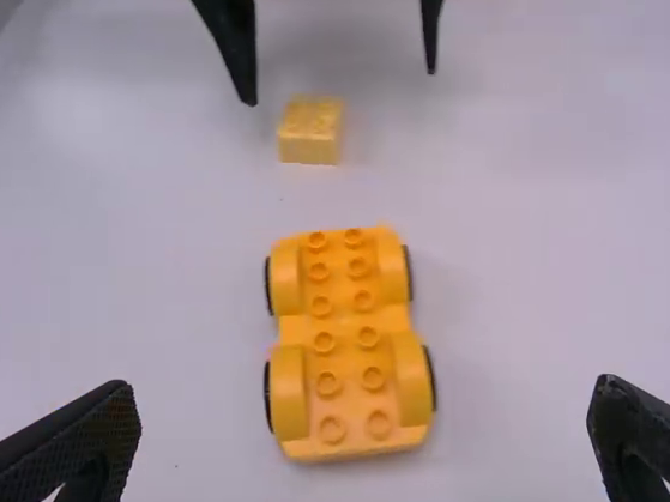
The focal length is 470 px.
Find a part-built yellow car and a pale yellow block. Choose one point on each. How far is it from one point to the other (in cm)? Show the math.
Part-built yellow car: pixel (348, 372), depth: about 17.3 cm
Pale yellow block: pixel (311, 126), depth: about 26.1 cm
Gap in the image plane: about 11.3 cm
Depth gap = 26.1 - 17.3 = 8.8 cm
Distance = sqrt(gap in the image plane^2 + depth gap^2) = sqrt(11.3^2 + 8.8^2) = 14.3 cm
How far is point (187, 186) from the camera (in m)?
0.259
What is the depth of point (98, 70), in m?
0.325
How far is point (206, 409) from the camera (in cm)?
18.7
